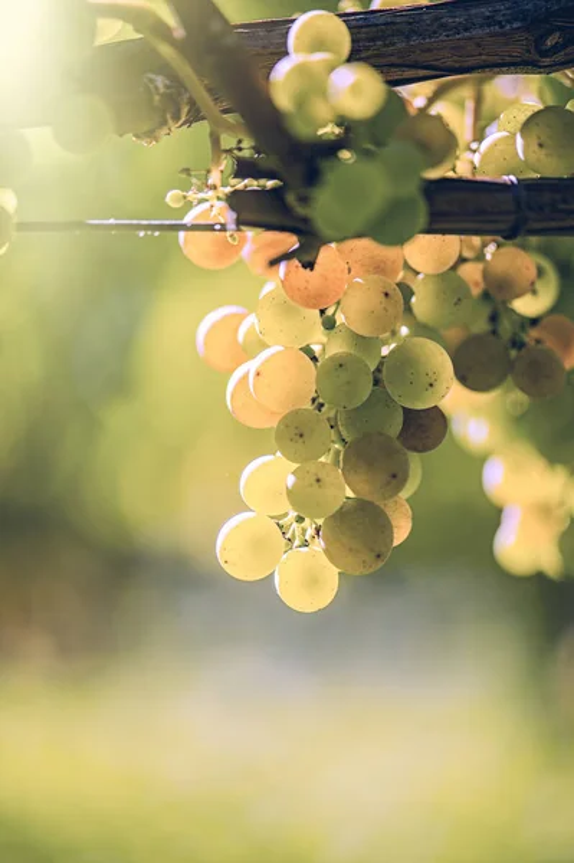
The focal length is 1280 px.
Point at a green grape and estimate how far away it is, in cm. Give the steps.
Pixel: (348, 197)
Edges: (318, 233), (379, 161)
Span in the image = √((379 − 318)² + (233 − 161)²) = 94 px
Physical span ≈ 1.6 cm
Distance from the camera = focal length × physical span ÷ span in the image = 1280 × 1.6 ÷ 94 = 21.8 cm
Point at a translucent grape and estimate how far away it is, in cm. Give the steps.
Pixel: (357, 537)
Edges: (351, 574), (364, 501)
Span in the image = √((364 − 351)² + (574 − 501)²) = 74 px
Physical span ≈ 1.6 cm
Distance from the camera = focal length × physical span ÷ span in the image = 1280 × 1.6 ÷ 74 = 27.7 cm
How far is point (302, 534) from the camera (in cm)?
30.3
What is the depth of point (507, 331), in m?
0.327
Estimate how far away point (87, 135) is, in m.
0.232
